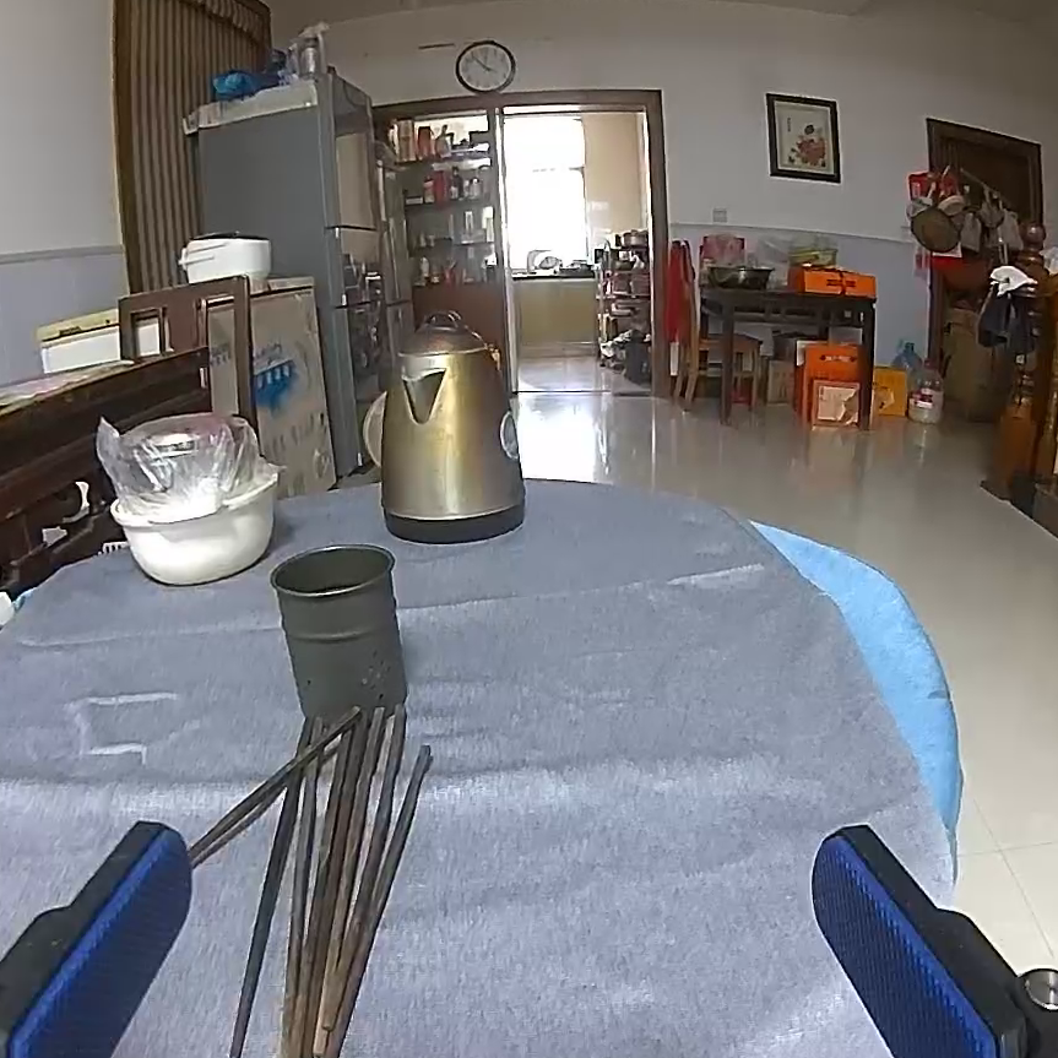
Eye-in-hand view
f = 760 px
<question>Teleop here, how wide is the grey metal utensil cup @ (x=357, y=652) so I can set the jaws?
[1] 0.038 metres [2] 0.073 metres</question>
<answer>2</answer>
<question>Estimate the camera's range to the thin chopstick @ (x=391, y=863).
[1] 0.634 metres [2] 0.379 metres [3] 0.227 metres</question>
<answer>2</answer>
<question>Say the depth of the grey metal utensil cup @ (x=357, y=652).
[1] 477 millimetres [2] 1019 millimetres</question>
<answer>1</answer>
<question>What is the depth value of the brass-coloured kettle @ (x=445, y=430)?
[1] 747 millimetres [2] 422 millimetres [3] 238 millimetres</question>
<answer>1</answer>
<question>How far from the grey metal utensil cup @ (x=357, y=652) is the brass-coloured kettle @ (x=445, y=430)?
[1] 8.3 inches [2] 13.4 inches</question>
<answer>2</answer>
